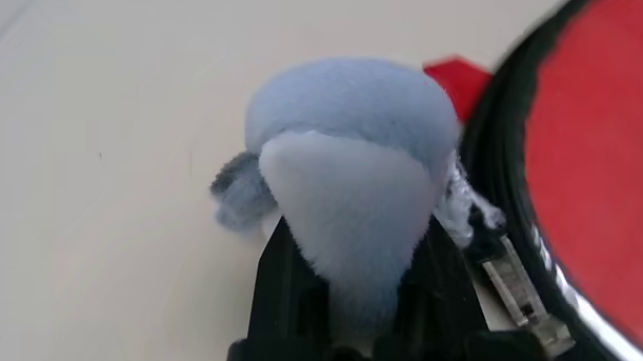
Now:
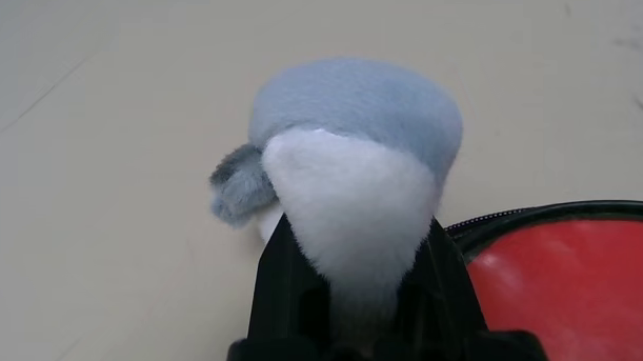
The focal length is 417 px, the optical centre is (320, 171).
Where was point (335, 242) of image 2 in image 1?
moved
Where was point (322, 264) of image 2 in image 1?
moved
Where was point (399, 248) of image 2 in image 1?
moved
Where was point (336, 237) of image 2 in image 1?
moved
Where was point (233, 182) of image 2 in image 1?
moved
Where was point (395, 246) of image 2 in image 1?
moved
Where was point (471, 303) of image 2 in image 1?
on the gripper
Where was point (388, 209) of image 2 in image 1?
moved
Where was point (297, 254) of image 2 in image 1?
on the gripper
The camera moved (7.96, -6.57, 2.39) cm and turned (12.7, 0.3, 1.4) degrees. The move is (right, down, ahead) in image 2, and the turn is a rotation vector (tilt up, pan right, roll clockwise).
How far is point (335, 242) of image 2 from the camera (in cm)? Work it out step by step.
Same point in image 1: it moved, so can't triangulate
Estimated depth ≈ 8.4 cm
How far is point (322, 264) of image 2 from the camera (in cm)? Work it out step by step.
Same point in image 1: it moved, so can't triangulate
Estimated depth ≈ 8.5 cm
